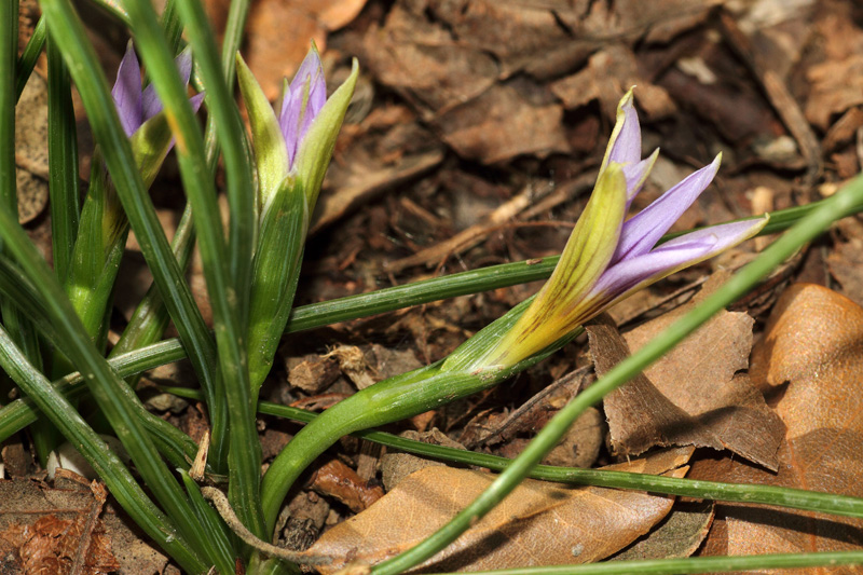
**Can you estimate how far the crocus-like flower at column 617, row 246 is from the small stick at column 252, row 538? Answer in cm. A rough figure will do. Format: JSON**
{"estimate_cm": 4}

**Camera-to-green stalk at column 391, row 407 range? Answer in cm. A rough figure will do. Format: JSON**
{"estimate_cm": 10}

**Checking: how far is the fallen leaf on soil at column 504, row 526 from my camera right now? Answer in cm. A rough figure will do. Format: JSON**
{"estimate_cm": 10}

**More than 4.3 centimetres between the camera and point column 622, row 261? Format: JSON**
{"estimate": true}

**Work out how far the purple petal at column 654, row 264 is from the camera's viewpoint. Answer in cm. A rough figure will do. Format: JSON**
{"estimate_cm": 9}

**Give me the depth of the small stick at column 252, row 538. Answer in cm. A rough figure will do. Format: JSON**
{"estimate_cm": 10}

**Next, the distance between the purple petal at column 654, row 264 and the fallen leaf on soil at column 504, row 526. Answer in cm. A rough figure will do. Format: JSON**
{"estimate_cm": 3}

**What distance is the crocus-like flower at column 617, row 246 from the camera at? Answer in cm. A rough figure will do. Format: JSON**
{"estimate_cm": 10}

